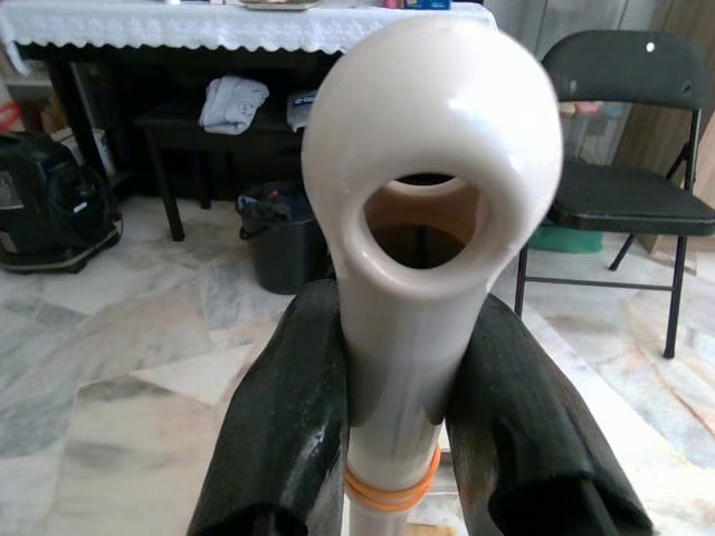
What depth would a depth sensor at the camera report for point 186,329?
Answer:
about 115.1 cm
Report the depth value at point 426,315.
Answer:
about 6.1 cm
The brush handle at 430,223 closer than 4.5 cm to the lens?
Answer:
no
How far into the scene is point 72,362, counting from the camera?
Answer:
about 105.5 cm
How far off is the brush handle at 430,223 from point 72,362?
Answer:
about 123.1 cm
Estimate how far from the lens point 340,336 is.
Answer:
about 7.6 cm
